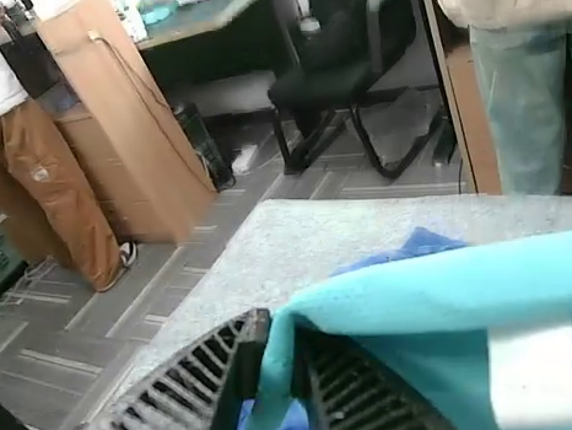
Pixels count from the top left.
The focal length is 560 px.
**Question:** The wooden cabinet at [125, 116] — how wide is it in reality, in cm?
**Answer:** 38.5 cm

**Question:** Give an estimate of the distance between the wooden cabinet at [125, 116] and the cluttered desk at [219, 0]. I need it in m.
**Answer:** 0.597 m

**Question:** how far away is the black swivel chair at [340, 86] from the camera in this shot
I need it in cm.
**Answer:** 194.3 cm

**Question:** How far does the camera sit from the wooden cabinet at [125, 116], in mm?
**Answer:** 2085 mm

